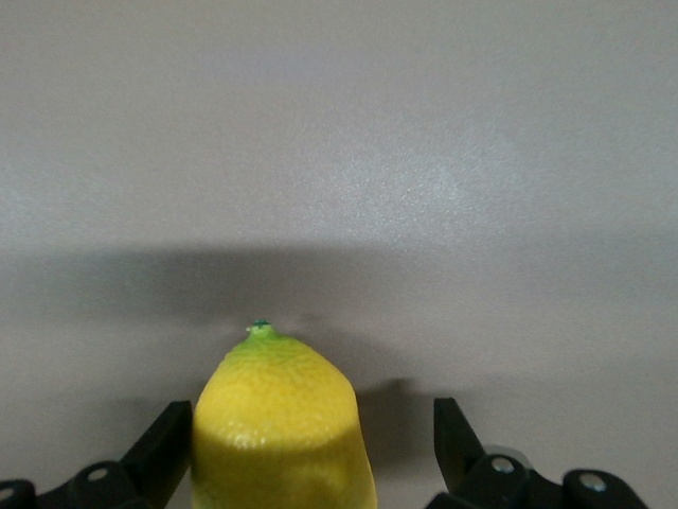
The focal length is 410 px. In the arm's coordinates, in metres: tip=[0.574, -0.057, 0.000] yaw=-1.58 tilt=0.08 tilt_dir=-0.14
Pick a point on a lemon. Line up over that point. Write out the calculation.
Lemon: at (283, 424)
Going straight down, the gripper lands at: (314, 405)
Error right in the image: about -0.007 m
Error up in the image: about 0.011 m (measured parallel to the ground, though from here the point appears below the landing spot)
Image right, in the arm's axes = (cos(yaw), sin(yaw)) = (cos(-1.58), sin(-1.58)) = (-0.009, -1.000)
Image up, in the arm's axes = (-sin(yaw), cos(yaw)) = (1.000, -0.009)
Move = error right * image right + error up * image up = -0.007 * (-0.009, -1.000) + 0.011 * (1.000, -0.009) = (0.011, 0.007) m
New position = tip + move = (0.574, -0.057) + (0.011, 0.007) = (0.585, -0.050) m
Distance to move = sqrt(0.011^2 + 0.007^2) = 0.013 m
Lined up before moving (within 0.02 m)? 0.013 < 0.02, so yes
